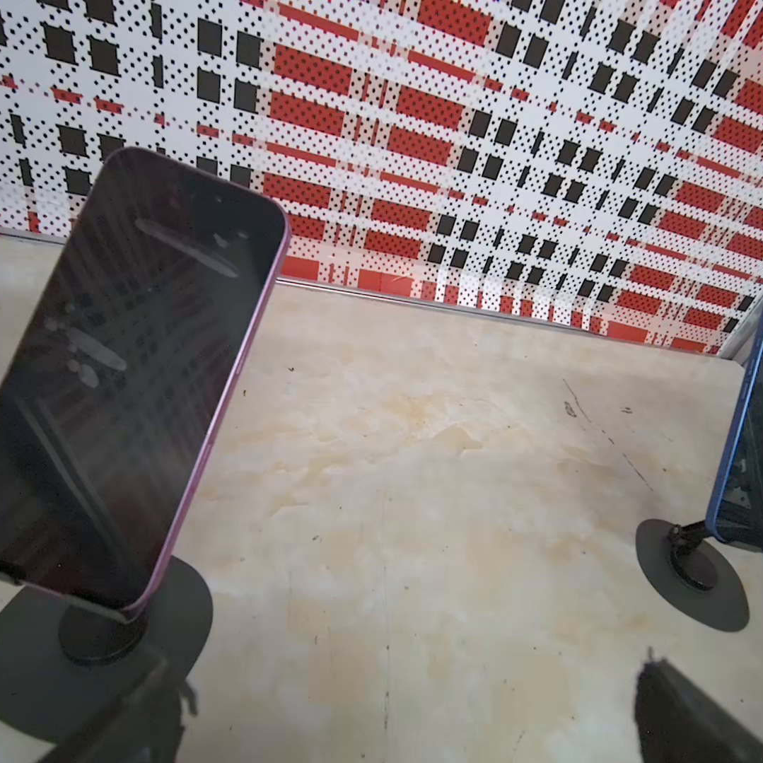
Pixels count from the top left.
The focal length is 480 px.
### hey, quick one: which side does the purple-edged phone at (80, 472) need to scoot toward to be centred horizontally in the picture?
right

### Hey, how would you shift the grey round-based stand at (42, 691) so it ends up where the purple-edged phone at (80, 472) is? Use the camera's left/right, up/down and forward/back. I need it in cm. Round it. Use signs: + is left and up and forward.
(-3, 8, -3)

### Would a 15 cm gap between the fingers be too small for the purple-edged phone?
nope

